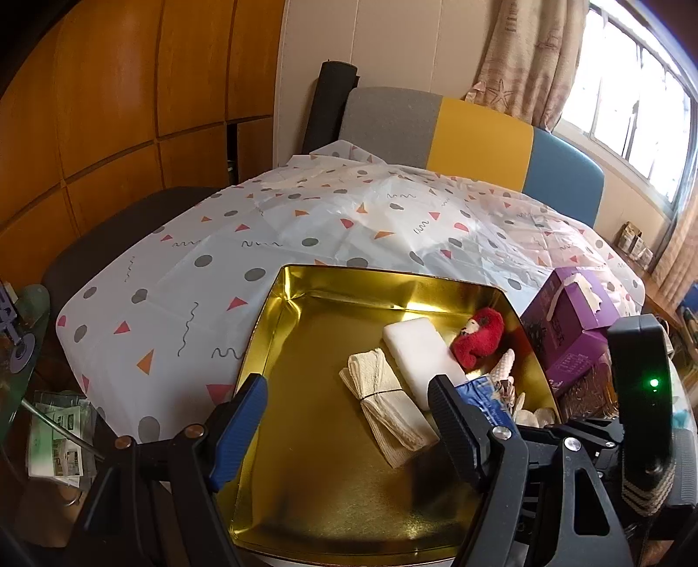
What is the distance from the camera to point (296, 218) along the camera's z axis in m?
0.471

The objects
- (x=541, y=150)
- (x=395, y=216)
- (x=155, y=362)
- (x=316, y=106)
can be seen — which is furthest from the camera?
(x=316, y=106)

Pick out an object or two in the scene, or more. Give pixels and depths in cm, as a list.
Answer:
- tablecloth [305,227]: 45.8 cm
- folded cream cloth [388,410]: 19.6 cm
- gold tin tray [305,501]: 16.3 cm
- red plush toy [477,338]: 25.0 cm
- purple box [571,322]: 18.8 cm
- white pack [421,353]: 25.3 cm

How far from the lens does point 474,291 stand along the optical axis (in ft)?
1.014

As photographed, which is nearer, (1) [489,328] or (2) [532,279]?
(1) [489,328]

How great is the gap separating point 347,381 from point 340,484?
90 millimetres

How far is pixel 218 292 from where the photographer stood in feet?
1.079

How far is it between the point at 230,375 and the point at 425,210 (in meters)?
0.495

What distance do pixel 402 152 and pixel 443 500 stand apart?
3.381 ft

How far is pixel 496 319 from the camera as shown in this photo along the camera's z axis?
0.882ft

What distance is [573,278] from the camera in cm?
20.9

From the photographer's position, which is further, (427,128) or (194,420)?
(427,128)

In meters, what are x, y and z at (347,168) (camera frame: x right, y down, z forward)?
(0.001, -0.433, 0.774)

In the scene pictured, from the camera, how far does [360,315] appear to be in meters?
0.316

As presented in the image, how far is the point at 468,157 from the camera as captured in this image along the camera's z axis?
80.1 centimetres

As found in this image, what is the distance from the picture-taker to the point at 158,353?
0.244m

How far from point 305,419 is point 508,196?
0.939 m

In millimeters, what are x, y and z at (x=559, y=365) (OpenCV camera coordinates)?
(211, 61, 200)
